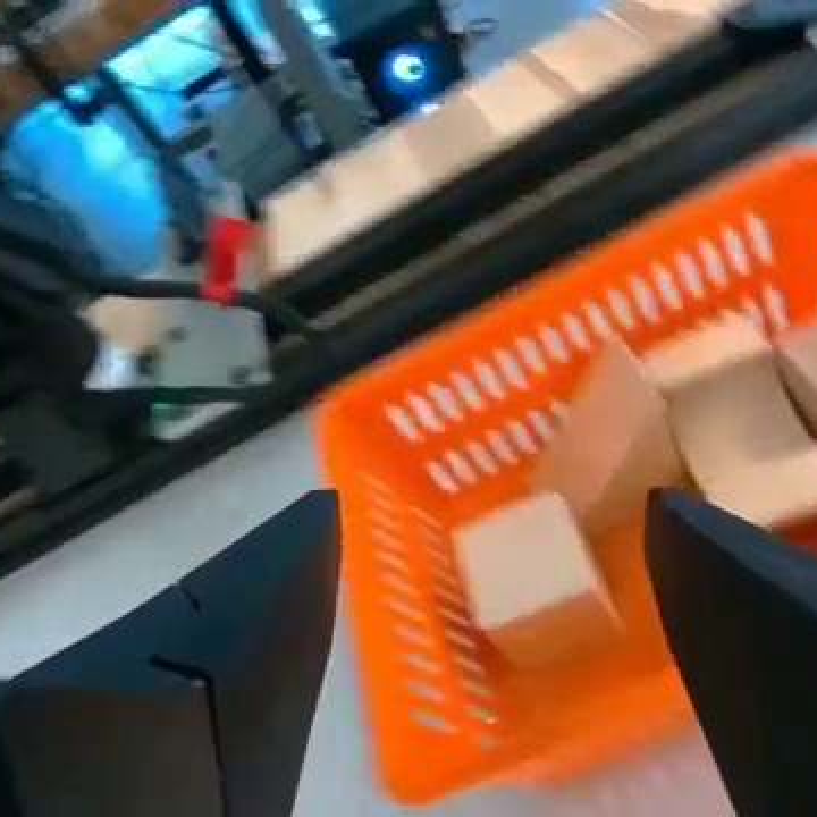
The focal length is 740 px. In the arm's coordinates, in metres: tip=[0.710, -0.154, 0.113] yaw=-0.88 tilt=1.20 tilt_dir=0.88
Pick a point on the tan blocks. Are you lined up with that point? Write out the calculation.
Tan blocks: at (743, 420)
Going straight down, the gripper lands at: (633, 710)
Offset right in the picture ≈ 0.043 m
Offset up in the picture ≈ 0.084 m
Picture right, in the arm's axes = (cos(yaw), sin(yaw)) = (cos(-0.88), sin(-0.88)) = (0.637, -0.771)
Picture up, in the arm's axes = (-sin(yaw), cos(yaw)) = (0.771, 0.637)
Move = offset right × picture right + offset up × picture up = 0.043 × (0.637, -0.771) + 0.084 × (0.771, 0.637) = (0.092, 0.020) m
Target = tip + move = (0.710, -0.154) + (0.092, 0.020) = (0.802, -0.134) m
Length of the move = √(0.092² + 0.020²) = 0.094 m
Lined up (within 0.02 m)? 0.094 ≥ 0.02, so no
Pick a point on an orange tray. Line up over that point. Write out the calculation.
Orange tray: at (468, 409)
Going straight down, the gripper lands at: (633, 710)
Offset right in the picture ≈ -0.037 m
Offset up in the picture ≈ 0.109 m
Picture right, in the arm's axes = (cos(yaw), sin(yaw)) = (cos(-0.88), sin(-0.88)) = (0.637, -0.771)
Picture up, in the arm's axes = (-sin(yaw), cos(yaw)) = (0.771, 0.637)
Move = offset right × picture right + offset up × picture up = -0.037 × (0.637, -0.771) + 0.109 × (0.771, 0.637) = (0.060, 0.098) m
Target = tip + move = (0.710, -0.154) + (0.060, 0.098) = (0.770, -0.056) m
Length of the move = √(0.060² + 0.098²) = 0.115 m
Already lined up (within 0.02 m)? 0.115 ≥ 0.02, so no
